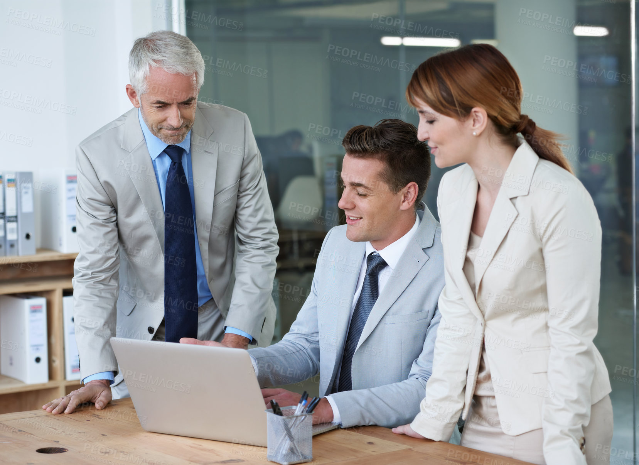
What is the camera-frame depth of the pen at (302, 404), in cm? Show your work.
Edge pixels: (306, 391), (296, 415)
Physical span across the view ≈ 7.1 cm
Span in pixels = √((306 − 296)² + (415 − 391)²) = 26 px
Focal length ≈ 1790 px
Distance = focal length × physical span ÷ span in pixels = 1790 × 7.1 ÷ 26 = 488.8 cm
